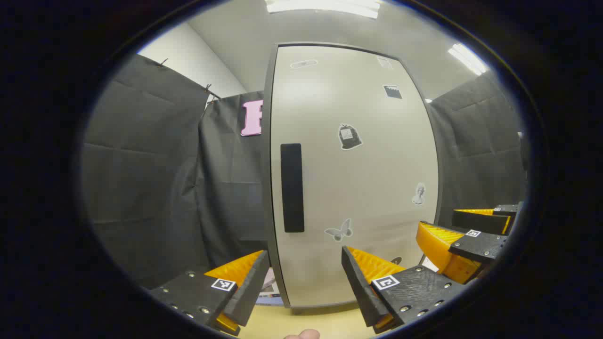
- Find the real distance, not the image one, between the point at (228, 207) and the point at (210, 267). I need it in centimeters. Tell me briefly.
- Somewhere around 55.3cm.
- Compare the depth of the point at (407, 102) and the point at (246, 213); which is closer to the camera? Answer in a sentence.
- The point at (407, 102) is nearer.
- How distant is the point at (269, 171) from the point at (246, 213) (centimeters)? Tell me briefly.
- Estimated: 70.0cm.
